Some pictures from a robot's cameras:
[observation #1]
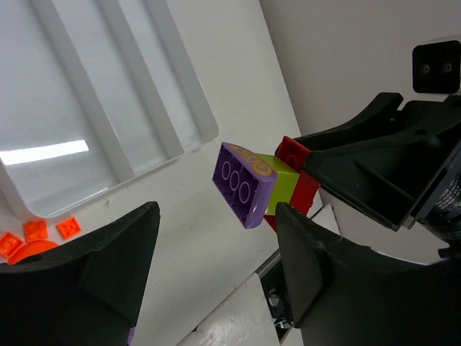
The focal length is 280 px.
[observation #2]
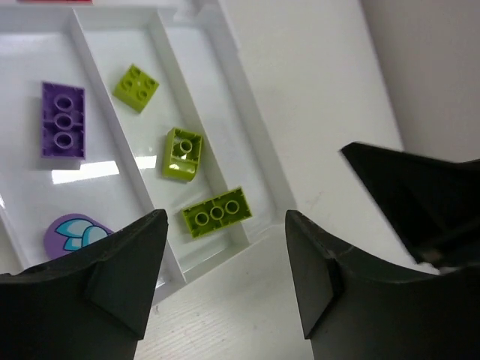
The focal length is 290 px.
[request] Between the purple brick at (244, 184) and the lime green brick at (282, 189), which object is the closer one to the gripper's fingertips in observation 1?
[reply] the purple brick
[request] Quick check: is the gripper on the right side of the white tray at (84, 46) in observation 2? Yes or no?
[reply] yes
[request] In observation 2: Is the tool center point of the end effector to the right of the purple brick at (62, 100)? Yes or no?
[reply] yes
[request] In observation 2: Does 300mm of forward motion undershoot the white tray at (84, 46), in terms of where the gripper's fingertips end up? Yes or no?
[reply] no
